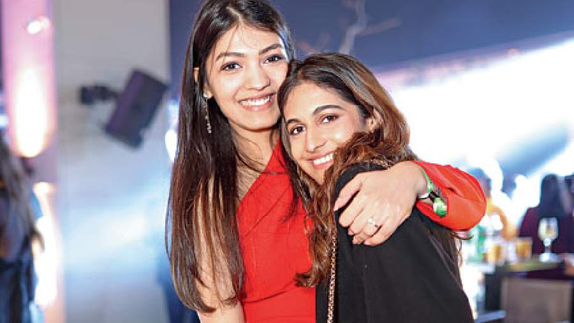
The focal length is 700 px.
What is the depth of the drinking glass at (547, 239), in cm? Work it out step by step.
Opposite edges: (547, 218), (547, 262)
Actual span ≈ 33.0 cm
Span in the image = 262 − 218 = 44 px
Distance from the camera = focal length × actual span ÷ span in the image = 700 × 33.0 ÷ 44 = 525.0 cm
